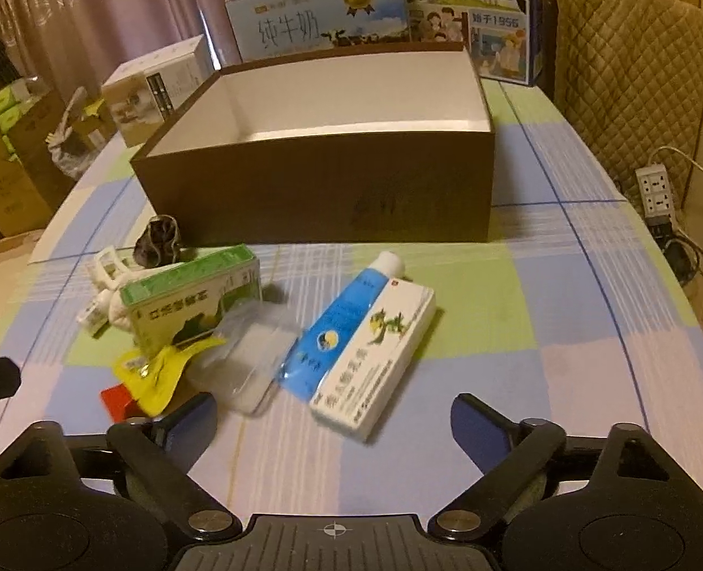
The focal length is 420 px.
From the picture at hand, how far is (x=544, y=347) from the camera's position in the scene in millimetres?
304

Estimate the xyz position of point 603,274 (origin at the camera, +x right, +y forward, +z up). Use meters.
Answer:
(0.230, 0.338, 0.011)

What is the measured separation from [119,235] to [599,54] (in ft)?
2.805

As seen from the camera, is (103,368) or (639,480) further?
(103,368)

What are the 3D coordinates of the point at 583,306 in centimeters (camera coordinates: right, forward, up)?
(19.7, 32.1, -1.6)

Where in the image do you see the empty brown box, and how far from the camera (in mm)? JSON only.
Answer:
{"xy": [335, 188], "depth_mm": 363}

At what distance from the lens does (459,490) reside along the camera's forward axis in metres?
0.248

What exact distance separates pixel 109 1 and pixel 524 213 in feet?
5.659

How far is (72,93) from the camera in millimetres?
1455

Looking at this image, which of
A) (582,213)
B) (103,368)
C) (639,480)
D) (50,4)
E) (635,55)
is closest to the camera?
(639,480)

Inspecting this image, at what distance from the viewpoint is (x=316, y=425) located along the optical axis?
0.293 meters

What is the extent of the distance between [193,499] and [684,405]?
1.141ft

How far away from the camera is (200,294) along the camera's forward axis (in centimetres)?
32.3

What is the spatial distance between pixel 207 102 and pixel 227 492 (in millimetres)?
465

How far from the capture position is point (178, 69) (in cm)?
58.7

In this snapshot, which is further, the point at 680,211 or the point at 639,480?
the point at 680,211

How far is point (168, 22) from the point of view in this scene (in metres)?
1.307

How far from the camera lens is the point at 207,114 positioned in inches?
19.85
